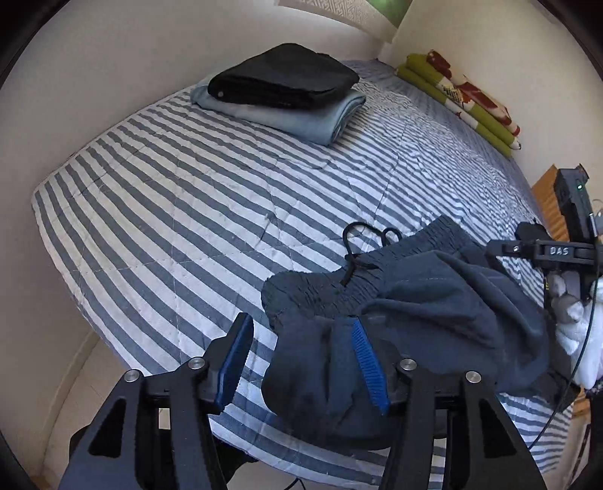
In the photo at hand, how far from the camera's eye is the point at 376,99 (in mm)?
583

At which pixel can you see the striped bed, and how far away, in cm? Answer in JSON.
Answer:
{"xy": [189, 211], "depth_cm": 22.3}

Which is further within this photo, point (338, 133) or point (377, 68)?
point (377, 68)

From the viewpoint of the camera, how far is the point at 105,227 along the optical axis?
18.5 centimetres

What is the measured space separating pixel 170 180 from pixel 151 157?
6.5 cm

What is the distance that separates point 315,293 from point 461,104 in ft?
5.700

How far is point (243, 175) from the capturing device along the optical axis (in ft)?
0.881

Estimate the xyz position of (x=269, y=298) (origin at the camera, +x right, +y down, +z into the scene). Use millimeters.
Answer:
(-28, 34, 196)

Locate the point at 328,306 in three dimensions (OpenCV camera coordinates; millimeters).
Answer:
(23, 42, 204)

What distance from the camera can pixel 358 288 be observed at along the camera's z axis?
21.5 centimetres

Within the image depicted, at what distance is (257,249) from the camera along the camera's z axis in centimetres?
22.3

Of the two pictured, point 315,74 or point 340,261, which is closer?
point 340,261

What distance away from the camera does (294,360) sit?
133 mm

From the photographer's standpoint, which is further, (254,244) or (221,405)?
(254,244)

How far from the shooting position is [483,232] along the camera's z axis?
36.8cm

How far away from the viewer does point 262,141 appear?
313mm

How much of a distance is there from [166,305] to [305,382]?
13.2 cm

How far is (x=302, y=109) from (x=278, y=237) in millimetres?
227
